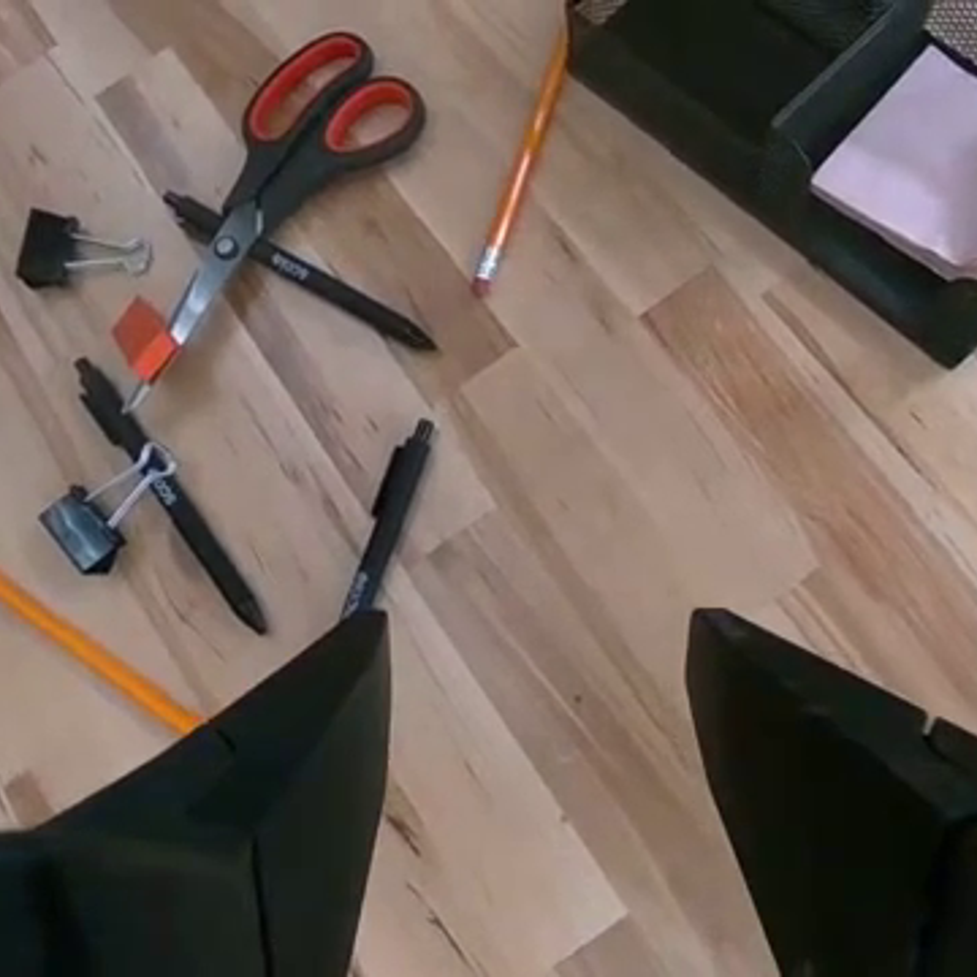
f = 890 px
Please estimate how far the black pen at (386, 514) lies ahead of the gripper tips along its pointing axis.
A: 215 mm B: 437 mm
A: 215 mm
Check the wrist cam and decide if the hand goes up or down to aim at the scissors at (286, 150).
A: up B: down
A: up
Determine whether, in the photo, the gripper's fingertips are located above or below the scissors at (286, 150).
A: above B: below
B: below
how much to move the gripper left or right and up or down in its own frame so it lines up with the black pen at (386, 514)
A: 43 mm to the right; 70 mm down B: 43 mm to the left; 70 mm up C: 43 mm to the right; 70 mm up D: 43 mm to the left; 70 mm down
D: 43 mm to the left; 70 mm down
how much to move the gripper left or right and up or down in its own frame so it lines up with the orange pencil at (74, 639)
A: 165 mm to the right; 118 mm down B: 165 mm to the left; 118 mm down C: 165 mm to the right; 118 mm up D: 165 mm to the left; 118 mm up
B: 165 mm to the left; 118 mm down
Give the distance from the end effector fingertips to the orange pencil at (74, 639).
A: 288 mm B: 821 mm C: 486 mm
A: 288 mm
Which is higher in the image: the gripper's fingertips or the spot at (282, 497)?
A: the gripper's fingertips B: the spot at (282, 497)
B: the spot at (282, 497)
